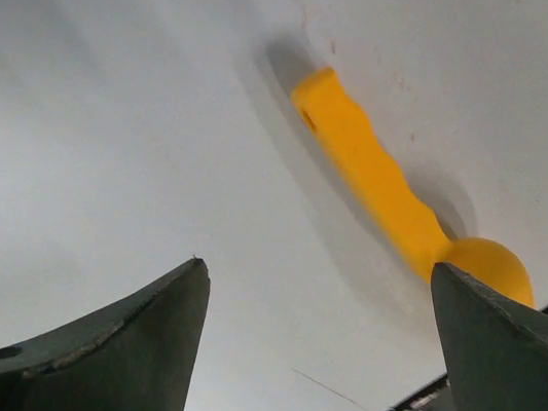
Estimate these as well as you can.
**Question:** What's the distance to the spot at 194,73 from the camera position?
**Answer:** 20.6 centimetres.

**Question:** What distance is the spot at 272,193 from the camera at?
**Answer:** 22.8 centimetres.

**Question:** What distance separates the spot at 528,303 from the camera?
**Answer:** 21.2 centimetres.

**Question:** How far is the spot at 65,182 from where the picture was taken?
**Answer:** 21.2 centimetres.

**Question:** The spot at 512,152 is how far from the camera?
**Answer:** 24.2 centimetres.

**Question:** I want to know how far the spot at 43,301 is from the camera.
**Answer:** 22.7 centimetres.

